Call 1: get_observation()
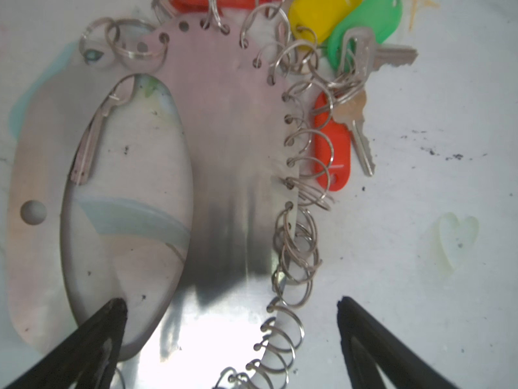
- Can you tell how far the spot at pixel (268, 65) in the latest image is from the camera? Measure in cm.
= 10.5
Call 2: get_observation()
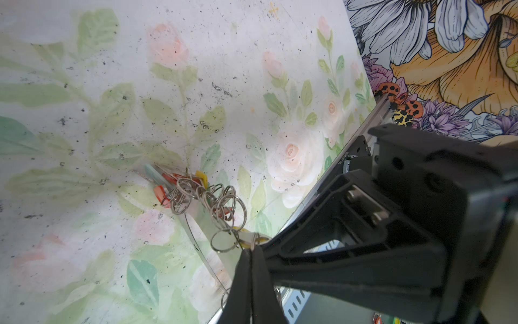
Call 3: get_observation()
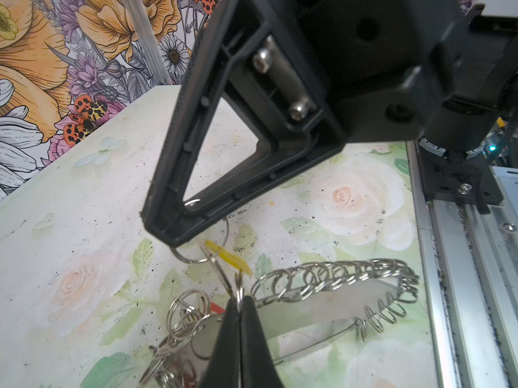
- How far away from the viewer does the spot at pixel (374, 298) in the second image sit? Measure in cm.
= 8.4
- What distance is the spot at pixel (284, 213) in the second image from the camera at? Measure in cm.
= 29.5
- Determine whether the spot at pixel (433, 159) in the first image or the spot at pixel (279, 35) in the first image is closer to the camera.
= spot at pixel (279, 35) in the first image
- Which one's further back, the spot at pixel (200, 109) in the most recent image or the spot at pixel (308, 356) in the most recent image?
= spot at pixel (308, 356) in the most recent image
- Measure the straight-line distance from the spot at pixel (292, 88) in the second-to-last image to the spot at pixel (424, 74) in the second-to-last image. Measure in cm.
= 41.0
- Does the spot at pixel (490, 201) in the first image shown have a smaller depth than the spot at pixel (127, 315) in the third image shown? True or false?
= True
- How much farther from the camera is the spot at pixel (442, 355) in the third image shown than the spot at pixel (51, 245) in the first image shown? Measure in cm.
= 11.4
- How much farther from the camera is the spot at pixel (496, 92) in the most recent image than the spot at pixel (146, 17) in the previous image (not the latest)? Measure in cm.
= 3.7
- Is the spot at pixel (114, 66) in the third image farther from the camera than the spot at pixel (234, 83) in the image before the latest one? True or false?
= True
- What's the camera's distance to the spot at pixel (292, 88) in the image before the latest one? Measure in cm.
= 32.3
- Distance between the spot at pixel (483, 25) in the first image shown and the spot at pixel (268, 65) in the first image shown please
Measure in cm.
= 14.3
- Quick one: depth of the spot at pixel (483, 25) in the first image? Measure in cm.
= 14.8
